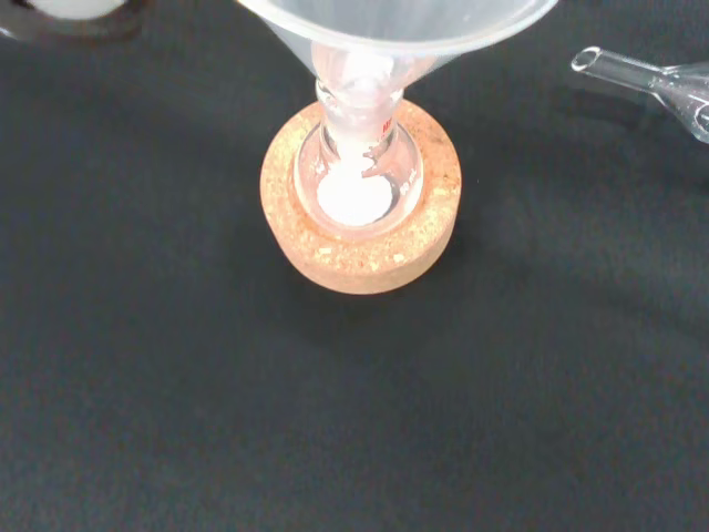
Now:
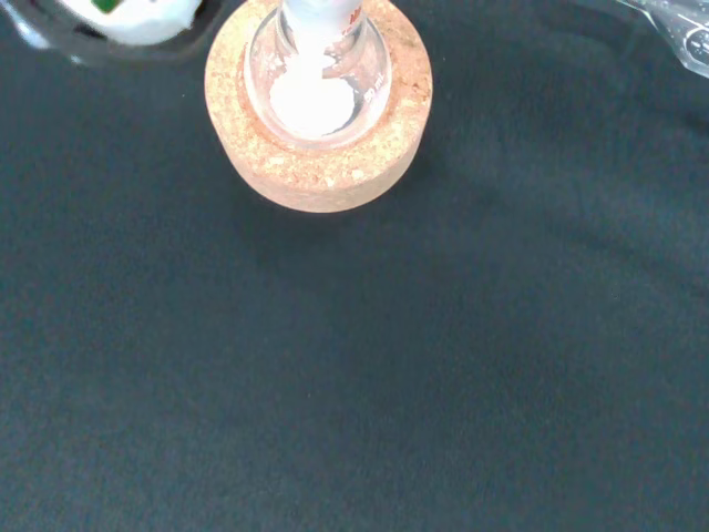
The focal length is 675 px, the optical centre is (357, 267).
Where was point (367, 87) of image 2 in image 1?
[402, 180]
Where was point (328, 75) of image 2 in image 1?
[367, 175]
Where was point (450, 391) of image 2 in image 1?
[500, 457]
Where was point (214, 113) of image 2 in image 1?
[269, 213]
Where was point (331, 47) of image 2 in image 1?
[369, 151]
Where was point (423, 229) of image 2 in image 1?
[463, 304]
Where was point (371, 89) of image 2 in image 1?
[406, 183]
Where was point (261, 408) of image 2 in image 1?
[323, 480]
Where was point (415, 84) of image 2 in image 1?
[445, 175]
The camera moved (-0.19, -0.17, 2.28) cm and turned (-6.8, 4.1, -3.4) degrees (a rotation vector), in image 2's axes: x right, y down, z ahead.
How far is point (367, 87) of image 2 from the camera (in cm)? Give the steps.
Same point in image 1: (402, 180)
Lens distortion: small
With the camera's turn undone = (402, 180) rotated by (6.8, -4.1, 3.4) degrees = (362, 99)
Parallax in y = 99 − 87 = 12 px
Pixels from centre = 99 − 267 = -168 px
Depth = (focal length × move down − pixels from centre × move ahead) ÷ parallax = (675 × (-0.17) − (-168) × 2.28) ÷ 12 = (-114.75 − (-383.04)) ÷ 12 = 268.29 ÷ 12 = 22.4 cm
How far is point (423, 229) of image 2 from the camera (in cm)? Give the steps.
Same point in image 1: (463, 304)
Lens distortion: small
With the camera's turn undone = (463, 304) rotated by (6.8, -4.1, 3.4) degrees = (414, 229)
Parallax in x = 414 − 423 = -9 px, too small to triangulate
Depth by eye ≈ 25.6 cm
